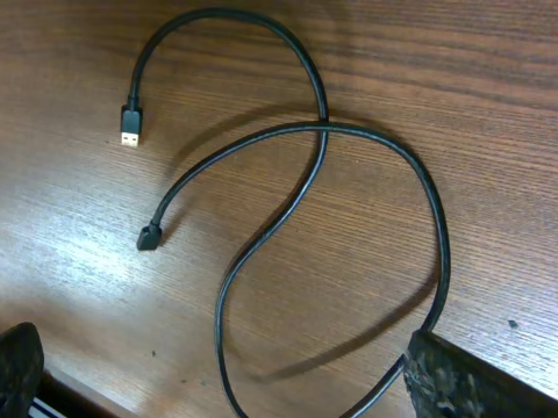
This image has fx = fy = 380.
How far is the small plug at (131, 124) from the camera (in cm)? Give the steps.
Actual size ≈ 2.7 cm
Edges: (131, 109), (131, 145)
Size in the image = 145 - 109 = 36 px
Depth = focal length · actual size / size in the image = 380 · 2.7 / 36 = 28.5 cm
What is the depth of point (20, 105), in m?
0.344
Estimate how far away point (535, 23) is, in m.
0.175
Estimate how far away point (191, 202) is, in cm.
27.7
